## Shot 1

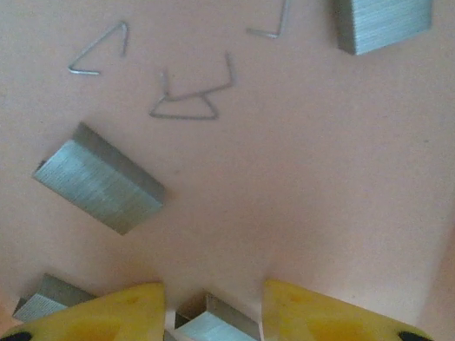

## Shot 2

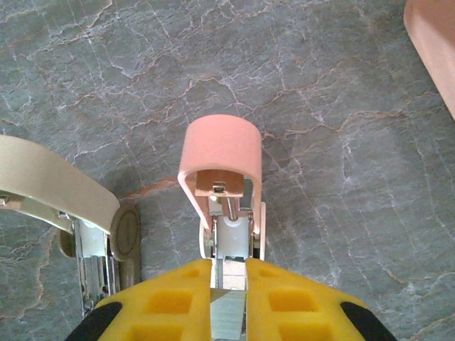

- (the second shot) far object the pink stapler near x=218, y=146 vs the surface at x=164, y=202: surface at x=164, y=202
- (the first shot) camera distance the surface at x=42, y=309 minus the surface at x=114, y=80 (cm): 2.3
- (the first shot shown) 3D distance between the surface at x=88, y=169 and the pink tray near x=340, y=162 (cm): 5.2
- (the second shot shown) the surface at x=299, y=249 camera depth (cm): 13.5
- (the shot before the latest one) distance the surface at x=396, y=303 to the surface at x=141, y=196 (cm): 8.6
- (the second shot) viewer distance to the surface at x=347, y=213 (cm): 13.1
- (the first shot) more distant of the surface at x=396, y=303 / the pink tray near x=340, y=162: surface at x=396, y=303
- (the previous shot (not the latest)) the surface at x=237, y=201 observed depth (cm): 7.7
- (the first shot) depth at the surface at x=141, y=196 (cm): 6.7
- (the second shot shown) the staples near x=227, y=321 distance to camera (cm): 10.5
